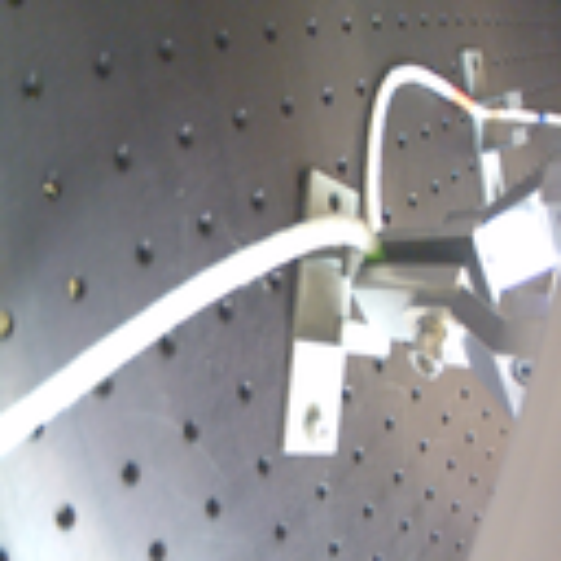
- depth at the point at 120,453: 142 mm
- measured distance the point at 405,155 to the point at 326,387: 106 mm
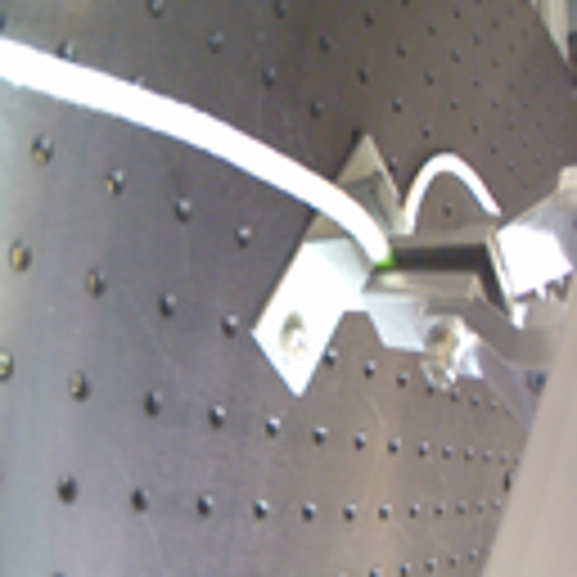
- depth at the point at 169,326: 154 mm
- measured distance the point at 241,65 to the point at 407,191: 100 mm
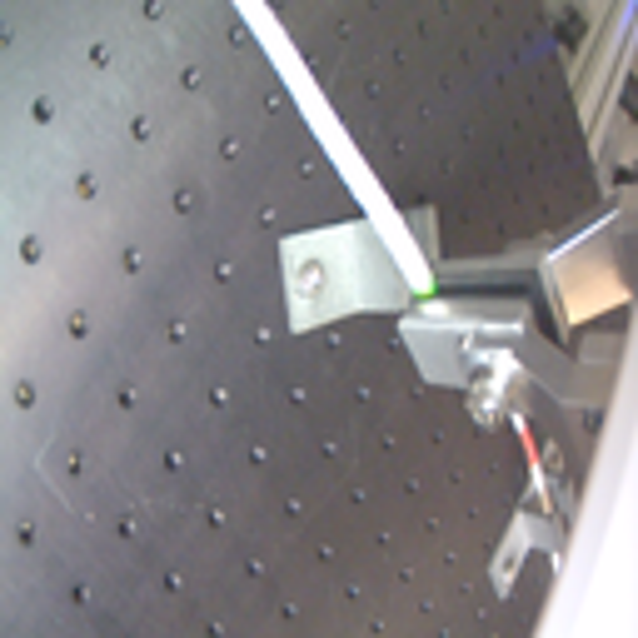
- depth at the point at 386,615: 245 mm
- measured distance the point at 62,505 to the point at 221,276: 84 mm
